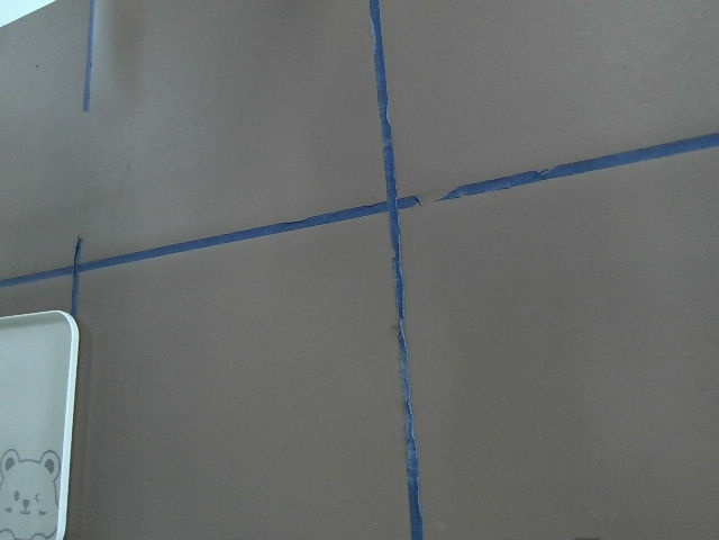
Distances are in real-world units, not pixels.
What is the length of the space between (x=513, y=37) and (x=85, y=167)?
0.517 m

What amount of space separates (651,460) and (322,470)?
254mm

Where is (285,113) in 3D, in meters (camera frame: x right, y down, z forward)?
(-0.077, -0.159, 0.534)

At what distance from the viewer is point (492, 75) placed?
45.2 cm

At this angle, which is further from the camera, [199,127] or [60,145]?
[60,145]

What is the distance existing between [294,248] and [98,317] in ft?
0.857

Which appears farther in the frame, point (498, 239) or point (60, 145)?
point (60, 145)

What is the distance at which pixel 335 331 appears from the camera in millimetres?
468

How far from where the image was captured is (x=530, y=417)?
392 millimetres

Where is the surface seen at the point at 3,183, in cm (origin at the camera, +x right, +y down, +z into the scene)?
(-48.6, -11.5, 70.5)

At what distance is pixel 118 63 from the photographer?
0.653 metres

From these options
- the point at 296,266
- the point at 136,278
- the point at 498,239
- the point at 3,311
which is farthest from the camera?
the point at 3,311

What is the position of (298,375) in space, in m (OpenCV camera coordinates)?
(-0.057, 0.098, 0.475)

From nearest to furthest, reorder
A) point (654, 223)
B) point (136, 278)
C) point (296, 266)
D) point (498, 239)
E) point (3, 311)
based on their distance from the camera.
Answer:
point (654, 223), point (498, 239), point (296, 266), point (136, 278), point (3, 311)

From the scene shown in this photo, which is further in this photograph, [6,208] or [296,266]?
[6,208]

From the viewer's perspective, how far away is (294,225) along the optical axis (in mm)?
506

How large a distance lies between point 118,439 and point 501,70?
0.524 m

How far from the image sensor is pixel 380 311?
45.4 centimetres

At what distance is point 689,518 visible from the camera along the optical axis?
342 millimetres

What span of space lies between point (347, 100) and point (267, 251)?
0.167 m

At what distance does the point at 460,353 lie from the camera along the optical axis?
421mm

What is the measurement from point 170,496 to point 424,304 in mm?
315

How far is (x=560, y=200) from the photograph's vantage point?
411 mm
